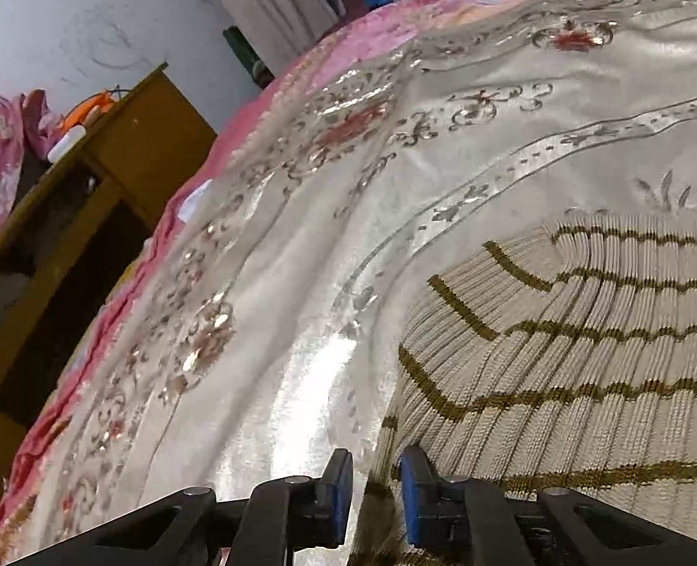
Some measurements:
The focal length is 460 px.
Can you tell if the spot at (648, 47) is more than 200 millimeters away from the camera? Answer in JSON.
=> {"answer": true}
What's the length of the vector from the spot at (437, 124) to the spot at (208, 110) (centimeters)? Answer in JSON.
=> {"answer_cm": 185.2}
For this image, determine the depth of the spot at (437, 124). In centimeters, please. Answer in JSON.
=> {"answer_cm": 37.2}
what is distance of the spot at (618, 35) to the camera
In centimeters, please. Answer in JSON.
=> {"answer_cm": 35.0}
